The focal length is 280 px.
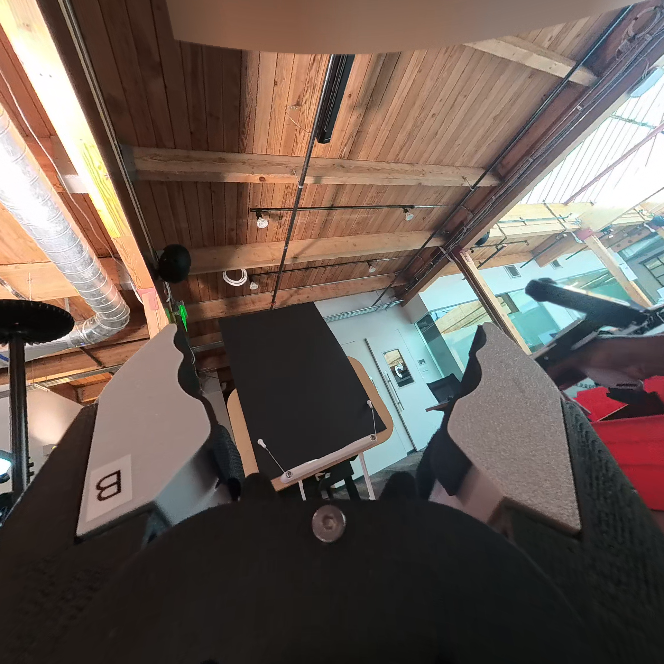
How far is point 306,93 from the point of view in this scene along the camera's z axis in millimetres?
2315

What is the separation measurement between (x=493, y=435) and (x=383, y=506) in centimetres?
3.5

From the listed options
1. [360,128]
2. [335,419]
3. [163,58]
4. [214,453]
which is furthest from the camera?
[360,128]

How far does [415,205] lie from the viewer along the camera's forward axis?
4233 millimetres

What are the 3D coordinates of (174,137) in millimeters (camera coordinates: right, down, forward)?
(-1269, -1573, 2249)

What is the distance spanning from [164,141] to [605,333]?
297.4cm

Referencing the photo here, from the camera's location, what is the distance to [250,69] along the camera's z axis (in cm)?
203.9

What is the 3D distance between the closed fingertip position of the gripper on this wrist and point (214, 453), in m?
0.090

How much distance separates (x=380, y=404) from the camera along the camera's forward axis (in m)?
0.674

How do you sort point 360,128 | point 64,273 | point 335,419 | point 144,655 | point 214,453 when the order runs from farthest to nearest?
point 360,128, point 64,273, point 335,419, point 214,453, point 144,655

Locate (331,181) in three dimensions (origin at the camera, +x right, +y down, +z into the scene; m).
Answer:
(-0.005, -1.551, 2.869)

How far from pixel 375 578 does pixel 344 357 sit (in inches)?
27.55

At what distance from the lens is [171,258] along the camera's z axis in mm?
2754

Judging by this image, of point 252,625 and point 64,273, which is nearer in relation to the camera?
point 252,625

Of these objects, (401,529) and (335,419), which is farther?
(335,419)

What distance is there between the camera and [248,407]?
607mm

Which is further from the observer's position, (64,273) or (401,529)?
(64,273)

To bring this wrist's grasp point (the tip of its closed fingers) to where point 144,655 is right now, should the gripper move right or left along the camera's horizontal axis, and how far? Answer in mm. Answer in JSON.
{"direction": "left", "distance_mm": 24}

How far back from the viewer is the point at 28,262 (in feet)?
8.993

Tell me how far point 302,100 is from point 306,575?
307.0 cm

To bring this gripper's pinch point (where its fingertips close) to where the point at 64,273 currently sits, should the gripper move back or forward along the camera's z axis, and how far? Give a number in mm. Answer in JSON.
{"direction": "forward", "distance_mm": 1922}

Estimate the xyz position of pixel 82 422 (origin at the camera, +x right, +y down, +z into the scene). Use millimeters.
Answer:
(-65, 24, 73)

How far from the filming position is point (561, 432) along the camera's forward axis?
69mm

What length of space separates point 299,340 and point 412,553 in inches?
28.19

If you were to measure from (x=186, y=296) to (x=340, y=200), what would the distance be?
8.571ft

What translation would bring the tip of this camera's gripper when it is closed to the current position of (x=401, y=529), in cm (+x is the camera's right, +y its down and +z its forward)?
(1.3, 4.4, -9.5)

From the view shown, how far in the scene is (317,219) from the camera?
372.6 centimetres
